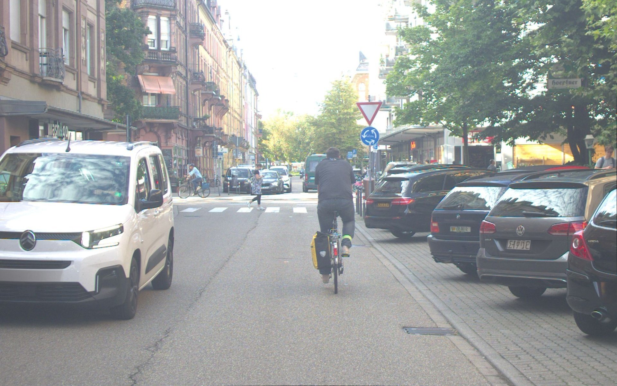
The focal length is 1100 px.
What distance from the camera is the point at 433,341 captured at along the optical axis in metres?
10.2

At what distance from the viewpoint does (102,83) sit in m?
43.3

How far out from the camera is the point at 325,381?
8126 mm

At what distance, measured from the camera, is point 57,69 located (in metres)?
36.5

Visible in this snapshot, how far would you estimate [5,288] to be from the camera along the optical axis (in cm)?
1033

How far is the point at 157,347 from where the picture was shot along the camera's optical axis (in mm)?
9583

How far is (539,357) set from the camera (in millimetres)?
9138

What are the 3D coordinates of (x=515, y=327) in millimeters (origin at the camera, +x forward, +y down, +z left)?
(10906, 1361, -2069)

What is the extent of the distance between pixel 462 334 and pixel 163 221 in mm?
3642

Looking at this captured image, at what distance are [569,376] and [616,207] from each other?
5.24ft

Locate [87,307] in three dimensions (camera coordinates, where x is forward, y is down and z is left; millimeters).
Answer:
(10405, 1109, 2068)

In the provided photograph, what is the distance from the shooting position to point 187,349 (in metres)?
9.38

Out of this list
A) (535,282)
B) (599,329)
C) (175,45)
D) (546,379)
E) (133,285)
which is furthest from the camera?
(175,45)

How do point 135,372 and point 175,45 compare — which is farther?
point 175,45

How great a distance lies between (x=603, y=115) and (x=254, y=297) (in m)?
21.5

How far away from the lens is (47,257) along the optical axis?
10.3 meters

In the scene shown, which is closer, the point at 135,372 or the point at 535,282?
the point at 135,372

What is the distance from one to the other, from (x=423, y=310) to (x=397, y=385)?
426 centimetres

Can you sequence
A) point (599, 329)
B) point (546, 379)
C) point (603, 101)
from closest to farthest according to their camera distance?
point (546, 379) → point (599, 329) → point (603, 101)

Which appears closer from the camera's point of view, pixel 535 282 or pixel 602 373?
pixel 602 373

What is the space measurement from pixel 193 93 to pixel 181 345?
68.4 metres

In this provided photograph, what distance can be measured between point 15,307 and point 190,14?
222ft

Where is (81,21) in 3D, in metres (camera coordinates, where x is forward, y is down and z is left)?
(40.11, -6.06, 8.19)
